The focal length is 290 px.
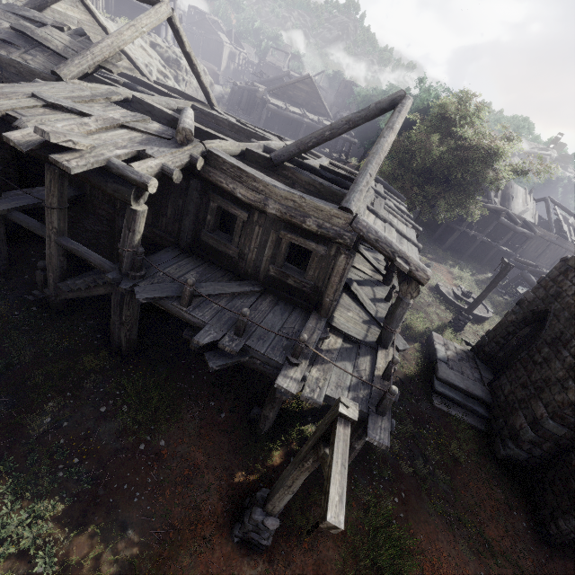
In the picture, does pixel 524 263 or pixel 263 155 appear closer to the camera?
pixel 263 155

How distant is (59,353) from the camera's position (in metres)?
7.91

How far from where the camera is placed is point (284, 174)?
9.78 metres

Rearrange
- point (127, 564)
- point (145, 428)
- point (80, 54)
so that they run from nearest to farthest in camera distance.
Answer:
1. point (127, 564)
2. point (145, 428)
3. point (80, 54)

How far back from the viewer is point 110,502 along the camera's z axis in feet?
19.6

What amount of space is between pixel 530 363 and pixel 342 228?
9970 millimetres

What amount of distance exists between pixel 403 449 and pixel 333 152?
3675 cm

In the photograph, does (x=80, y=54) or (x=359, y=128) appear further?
(x=359, y=128)

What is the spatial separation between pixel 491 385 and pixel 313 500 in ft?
32.5

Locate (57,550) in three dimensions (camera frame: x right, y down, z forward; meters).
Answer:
(-4.16, 4.76, 5.21)

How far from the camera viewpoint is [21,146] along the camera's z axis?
549cm

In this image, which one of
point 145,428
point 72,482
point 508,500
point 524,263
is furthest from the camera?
point 524,263

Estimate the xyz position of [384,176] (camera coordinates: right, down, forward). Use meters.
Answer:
(7.57, -8.61, 22.31)

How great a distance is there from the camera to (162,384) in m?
8.11

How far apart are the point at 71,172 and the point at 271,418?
23.6 ft

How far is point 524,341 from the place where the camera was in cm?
1302

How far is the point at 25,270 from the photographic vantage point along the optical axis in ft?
31.2

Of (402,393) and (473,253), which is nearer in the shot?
(402,393)

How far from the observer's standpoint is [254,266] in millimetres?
8656

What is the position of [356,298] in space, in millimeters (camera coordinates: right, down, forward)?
(2495, 408, 10438)

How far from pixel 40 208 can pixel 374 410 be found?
12897mm

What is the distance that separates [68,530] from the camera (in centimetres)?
545

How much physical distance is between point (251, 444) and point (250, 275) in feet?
15.6
